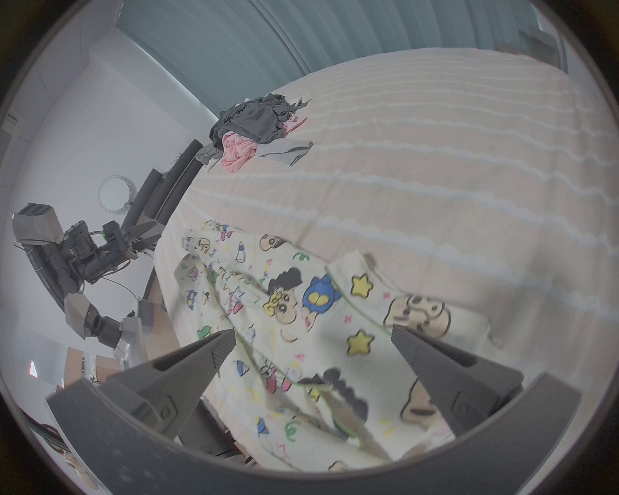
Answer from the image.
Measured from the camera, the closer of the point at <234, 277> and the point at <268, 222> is the point at <234, 277>.
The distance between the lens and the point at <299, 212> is 0.26 m.
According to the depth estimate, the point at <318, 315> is 0.15 m from the camera.
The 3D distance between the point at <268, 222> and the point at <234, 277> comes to 0.11 m.
